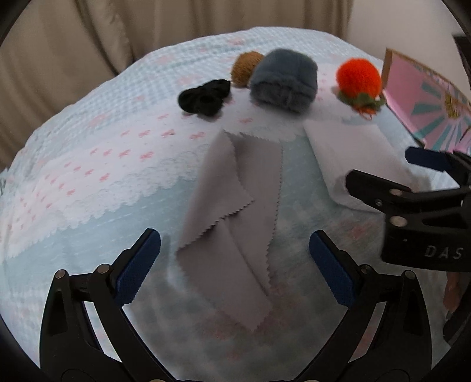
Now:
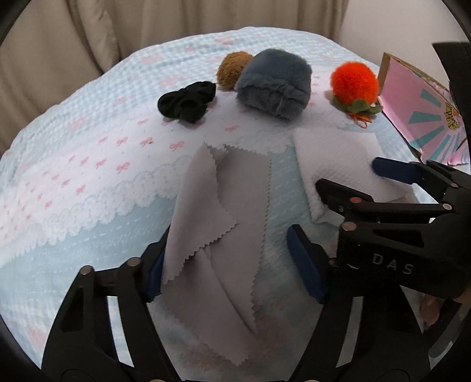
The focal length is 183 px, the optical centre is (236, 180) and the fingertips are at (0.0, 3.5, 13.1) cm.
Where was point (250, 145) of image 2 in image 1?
[263, 134]
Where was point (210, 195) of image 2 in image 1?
[228, 174]
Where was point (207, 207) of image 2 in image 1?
[226, 184]
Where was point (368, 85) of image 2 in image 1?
[371, 80]
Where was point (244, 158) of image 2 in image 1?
[259, 145]
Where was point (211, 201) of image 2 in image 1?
[230, 179]
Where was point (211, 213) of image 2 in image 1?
[229, 190]
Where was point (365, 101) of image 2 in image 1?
[368, 95]
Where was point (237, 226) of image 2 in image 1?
[254, 202]
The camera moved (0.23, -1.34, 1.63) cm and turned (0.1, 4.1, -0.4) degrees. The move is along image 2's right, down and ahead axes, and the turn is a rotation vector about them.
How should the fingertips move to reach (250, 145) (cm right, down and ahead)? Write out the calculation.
In image 1: (263, 134)
Lens distortion: too large to triangulate
Depth ≈ 15.8 cm
Right of the camera = (x - centre x) · depth / focal length = (250 - 236) · 15.8 / 183 = 1.2 cm
Down from the camera = (y - centre y) · depth / focal length = (145 - 180) · 15.8 / 183 = -3.0 cm
From the fingertips = (right, down, depth) - fingertips = (1.2, -3.0, 15.8) - (0.0, 3.5, 13.1) = (1.2, -6.5, 2.7) cm
Between the fingers? no
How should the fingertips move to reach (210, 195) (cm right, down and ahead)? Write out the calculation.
In image 1: (228, 174)
Lens distortion: small
Without the rotation = (228, 174) rotated by (-0.1, -4.1, 0.4) degrees = (215, 174)
Parallax in y = 174 - 195 = -21 px
Pixels from centre = 174 - 180 = -6 px
Depth = (focal length · move down - pixels from centre · move ahead) / parallax = (183 · (-1.34) - (-6) · 1.63) / (-21) = (-245.22 - (-9.78)) / (-21) = -235.44 / (-21) = 11.2 cm
Right of the camera = (x - centre x) · depth / focal length = (210 - 236) · 11.2 / 183 = -1.6 cm
Down from the camera = (y - centre y) · depth / focal length = (195 - 180) · 11.2 / 183 = 0.9 cm
From the fingertips = (right, down, depth) - fingertips = (-1.6, 0.9, 11.2) - (0.0, 3.5, 13.1) = (-1.6, -2.6, -1.9) cm
Between the fingers? no
